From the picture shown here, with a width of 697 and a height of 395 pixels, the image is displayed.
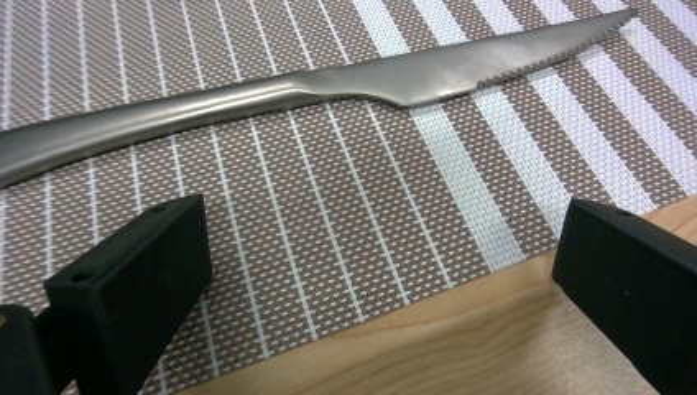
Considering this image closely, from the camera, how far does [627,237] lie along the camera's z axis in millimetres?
66

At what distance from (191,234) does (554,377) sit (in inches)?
3.67

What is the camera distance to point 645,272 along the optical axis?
63mm

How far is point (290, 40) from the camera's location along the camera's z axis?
0.426 feet

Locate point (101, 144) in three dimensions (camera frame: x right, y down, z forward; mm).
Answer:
(-75, -16, 108)

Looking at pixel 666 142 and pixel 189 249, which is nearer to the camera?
pixel 189 249

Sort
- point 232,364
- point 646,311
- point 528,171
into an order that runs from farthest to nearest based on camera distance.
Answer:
point 528,171
point 232,364
point 646,311

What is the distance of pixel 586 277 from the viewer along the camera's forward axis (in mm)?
76

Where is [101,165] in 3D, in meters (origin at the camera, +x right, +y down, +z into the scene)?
(-0.076, -0.010, 0.109)

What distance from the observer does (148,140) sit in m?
0.113

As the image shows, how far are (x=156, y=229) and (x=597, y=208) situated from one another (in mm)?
89

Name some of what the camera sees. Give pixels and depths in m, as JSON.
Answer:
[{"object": "pale wooden table", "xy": [459, 346], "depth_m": 0.090}, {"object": "brown-and-white woven placemat", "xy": [329, 214], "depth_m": 0.103}, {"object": "long dull-steel table knife", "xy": [329, 88], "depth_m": 0.116}]

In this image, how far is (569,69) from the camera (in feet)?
0.412

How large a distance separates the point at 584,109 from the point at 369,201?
81mm

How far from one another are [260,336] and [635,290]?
8.2 cm

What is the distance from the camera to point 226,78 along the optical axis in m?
0.123

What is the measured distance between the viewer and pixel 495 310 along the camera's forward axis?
3.67 inches

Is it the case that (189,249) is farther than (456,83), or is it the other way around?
(456,83)
